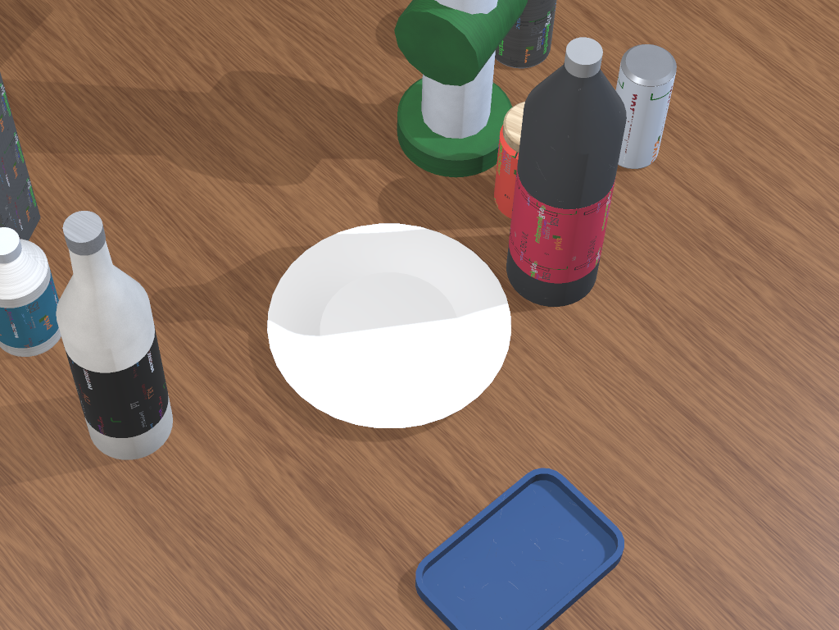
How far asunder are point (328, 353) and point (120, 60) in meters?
0.427

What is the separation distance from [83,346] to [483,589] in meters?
0.397

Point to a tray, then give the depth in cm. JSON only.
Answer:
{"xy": [521, 558], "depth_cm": 147.4}

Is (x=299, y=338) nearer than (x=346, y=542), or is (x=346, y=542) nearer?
(x=346, y=542)

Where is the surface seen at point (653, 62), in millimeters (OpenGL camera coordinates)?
(222, 239, -1615)

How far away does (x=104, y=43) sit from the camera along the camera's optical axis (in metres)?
1.791

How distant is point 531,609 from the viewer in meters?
1.448

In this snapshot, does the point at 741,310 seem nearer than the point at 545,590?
No

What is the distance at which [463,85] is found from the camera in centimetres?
162.0

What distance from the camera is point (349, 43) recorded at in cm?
179.8

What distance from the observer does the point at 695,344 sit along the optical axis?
160.2cm

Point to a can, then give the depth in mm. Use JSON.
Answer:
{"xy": [644, 102], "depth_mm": 1623}

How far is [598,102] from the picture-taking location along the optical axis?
4.624ft

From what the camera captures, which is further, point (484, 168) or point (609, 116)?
point (484, 168)

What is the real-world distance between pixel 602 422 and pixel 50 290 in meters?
0.514

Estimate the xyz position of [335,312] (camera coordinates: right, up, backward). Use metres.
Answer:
(-0.079, 0.002, -1.608)

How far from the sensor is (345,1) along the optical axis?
6.010ft

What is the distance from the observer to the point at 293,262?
1.622m

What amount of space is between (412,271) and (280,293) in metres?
0.129
